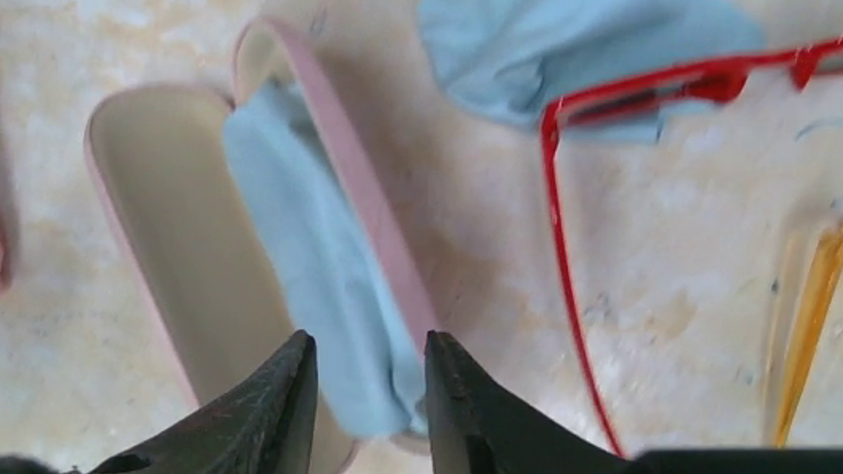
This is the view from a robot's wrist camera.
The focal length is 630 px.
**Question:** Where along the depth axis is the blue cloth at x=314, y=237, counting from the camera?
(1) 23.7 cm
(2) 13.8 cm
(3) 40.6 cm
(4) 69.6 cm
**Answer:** 1

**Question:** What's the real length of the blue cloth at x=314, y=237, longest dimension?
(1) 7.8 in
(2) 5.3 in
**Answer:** 2

